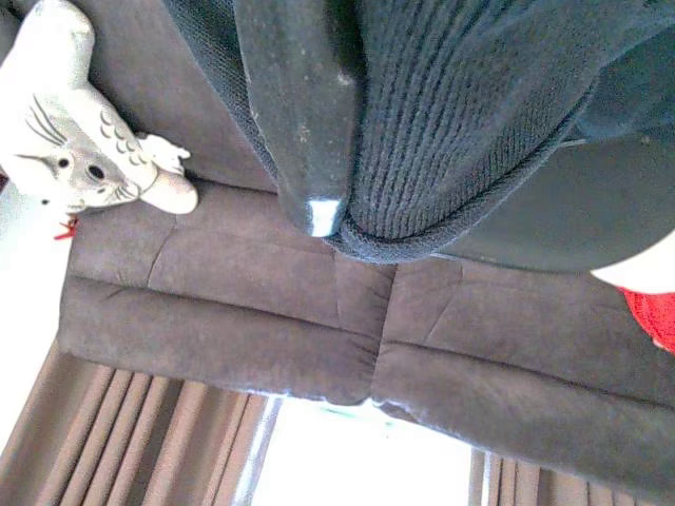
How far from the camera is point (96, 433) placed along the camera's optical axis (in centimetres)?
114.5

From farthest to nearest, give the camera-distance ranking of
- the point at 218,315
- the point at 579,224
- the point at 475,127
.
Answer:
the point at 218,315
the point at 579,224
the point at 475,127

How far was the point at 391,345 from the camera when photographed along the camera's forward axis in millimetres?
968

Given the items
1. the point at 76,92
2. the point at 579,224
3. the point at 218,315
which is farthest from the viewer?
the point at 218,315

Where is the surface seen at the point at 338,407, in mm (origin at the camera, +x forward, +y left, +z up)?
(1074, -1, -386)

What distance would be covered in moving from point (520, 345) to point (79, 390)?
1.23 m

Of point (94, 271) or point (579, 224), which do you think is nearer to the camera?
point (579, 224)

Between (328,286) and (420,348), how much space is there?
0.25m

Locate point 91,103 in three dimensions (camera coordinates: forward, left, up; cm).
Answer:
(75.8, 45.1, 28.1)

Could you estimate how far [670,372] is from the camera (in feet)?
2.76

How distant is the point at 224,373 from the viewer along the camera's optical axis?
102.9 centimetres

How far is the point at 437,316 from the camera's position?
0.92 m

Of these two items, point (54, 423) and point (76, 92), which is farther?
point (54, 423)

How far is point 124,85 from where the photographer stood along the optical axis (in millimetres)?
770

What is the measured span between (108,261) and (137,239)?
0.10m

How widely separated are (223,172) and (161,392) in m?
0.66

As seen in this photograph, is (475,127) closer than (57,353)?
Yes

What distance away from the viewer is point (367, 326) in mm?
984

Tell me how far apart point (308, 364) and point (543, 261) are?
70.1 centimetres

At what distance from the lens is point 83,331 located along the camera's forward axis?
104.8cm

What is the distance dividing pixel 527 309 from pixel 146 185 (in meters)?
0.87

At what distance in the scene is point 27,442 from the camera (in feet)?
3.70

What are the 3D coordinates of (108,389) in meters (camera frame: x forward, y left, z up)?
(1.210, 0.671, -0.386)
